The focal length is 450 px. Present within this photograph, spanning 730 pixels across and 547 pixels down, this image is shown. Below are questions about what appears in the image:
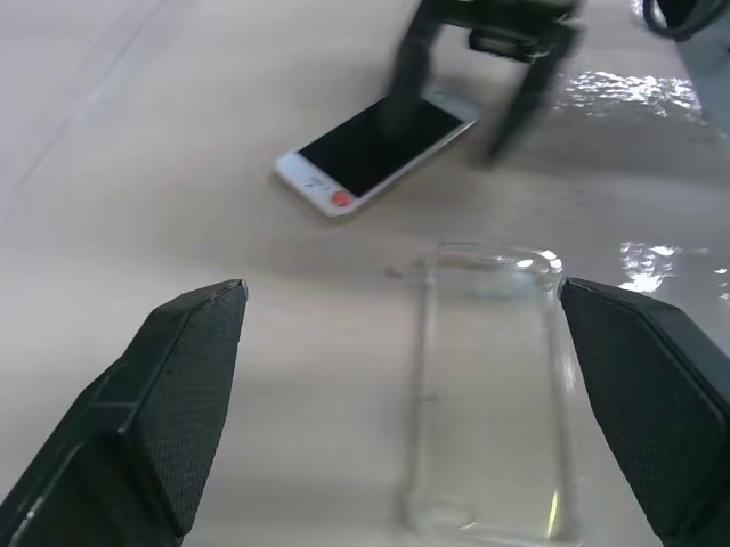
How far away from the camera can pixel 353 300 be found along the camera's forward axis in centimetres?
19.7

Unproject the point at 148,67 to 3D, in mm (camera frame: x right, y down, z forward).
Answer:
(-139, -135, 287)

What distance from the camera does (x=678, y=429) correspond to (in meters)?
0.062

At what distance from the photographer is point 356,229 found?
0.715ft

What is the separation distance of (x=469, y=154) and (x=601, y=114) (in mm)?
95

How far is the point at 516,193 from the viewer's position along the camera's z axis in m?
0.232

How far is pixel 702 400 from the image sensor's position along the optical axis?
0.192 ft

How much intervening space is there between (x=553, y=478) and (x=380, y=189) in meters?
0.147

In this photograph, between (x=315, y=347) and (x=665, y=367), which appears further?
(x=315, y=347)

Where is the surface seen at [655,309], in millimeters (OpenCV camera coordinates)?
(47, 6, 73)

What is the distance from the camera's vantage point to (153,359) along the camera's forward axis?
6.4cm

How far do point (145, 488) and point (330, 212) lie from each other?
16.8 cm

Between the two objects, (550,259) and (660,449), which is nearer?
(660,449)

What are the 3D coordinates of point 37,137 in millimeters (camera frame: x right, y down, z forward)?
(-183, -77, 247)

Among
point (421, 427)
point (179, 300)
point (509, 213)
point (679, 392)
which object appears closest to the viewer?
point (679, 392)

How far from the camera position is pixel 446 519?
0.150 metres

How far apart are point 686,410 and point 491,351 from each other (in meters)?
0.126

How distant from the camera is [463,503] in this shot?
15.3 centimetres

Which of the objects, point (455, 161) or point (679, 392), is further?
point (455, 161)

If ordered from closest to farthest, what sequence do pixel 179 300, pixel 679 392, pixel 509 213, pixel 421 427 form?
pixel 679 392 → pixel 179 300 → pixel 421 427 → pixel 509 213

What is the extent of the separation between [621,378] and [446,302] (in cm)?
12.2

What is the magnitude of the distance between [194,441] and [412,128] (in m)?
0.215

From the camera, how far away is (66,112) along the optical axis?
26.1cm
